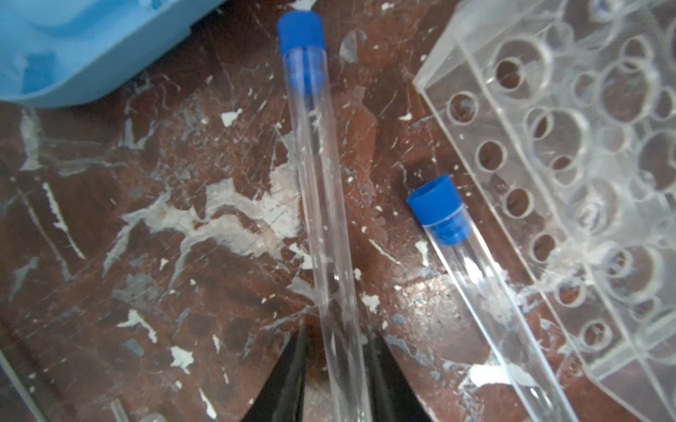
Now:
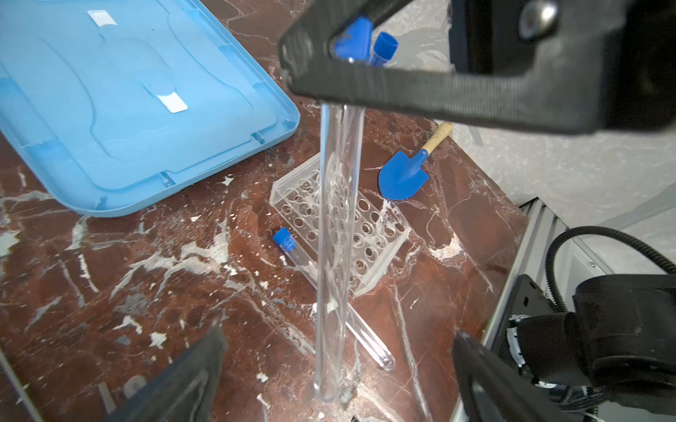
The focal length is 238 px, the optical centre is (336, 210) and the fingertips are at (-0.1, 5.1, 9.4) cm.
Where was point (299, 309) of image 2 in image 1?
[438, 370]
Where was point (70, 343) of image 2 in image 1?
[67, 332]
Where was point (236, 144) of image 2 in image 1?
out of view
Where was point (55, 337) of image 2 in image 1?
[47, 319]
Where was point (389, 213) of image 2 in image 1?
out of view
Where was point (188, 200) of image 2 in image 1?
[213, 65]
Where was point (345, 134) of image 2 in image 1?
out of view
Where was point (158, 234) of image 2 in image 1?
[161, 153]
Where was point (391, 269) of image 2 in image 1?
out of view
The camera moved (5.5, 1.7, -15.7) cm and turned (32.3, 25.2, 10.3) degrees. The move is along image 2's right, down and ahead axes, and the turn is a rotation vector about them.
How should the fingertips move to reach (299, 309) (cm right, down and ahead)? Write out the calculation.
Match in image 1: (438, 370)
Lens distortion: small
With the camera's turn undone = (438, 370) rotated by (-32.3, -25.2, -10.3) degrees = (419, 624)
Disparity in y = 624 − 309 = 315 px
Pixels from centre = 624 − 210 = 414 px
Depth = (focal length × move down − pixels from centre × move ahead) ÷ disparity = (238 × 1.7 − 414 × (-15.7)) ÷ 315 = (404.6 − (-6499.8)) ÷ 315 = 6904.4 ÷ 315 = 21.9 cm
Right of the camera ≈ -3.5 cm
Down from the camera ≈ 8.6 cm
From the fingertips = (right, down, depth) − fingertips = (-3.5, 8.6, 21.9) − (-0.1, 5.1, 9.4) = (-3.4, 3.5, 12.5) cm
Between the fingers? no
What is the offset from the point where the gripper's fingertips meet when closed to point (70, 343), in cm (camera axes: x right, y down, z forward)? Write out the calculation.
Match in image 1: (67, 332)
Lens distortion: small
With the camera's turn undone = (67, 332) rotated by (-32.3, -25.2, -10.3) degrees = (-79995, 68245)
Disparity in x = -79995 − 70 = -80065 px
Pixels from centre = -79995 − 336 = -80331 px
Depth = (focal length × move right − pixels from centre × move ahead) ÷ disparity = (238 × 5.5 − (-80331) × (-15.7)) ÷ (-80065) = (1309 − 1261196.7) ÷ (-80065) = -1259887.7 ÷ (-80065) = 15.7 cm
Right of the camera ≈ -17.7 cm
Down from the camera ≈ 8.3 cm
From the fingertips = (right, down, depth) − fingertips = (-17.7, 8.3, 15.7) − (-0.1, 5.1, 9.4) = (-17.6, 3.2, 6.3) cm
Between the fingers? no
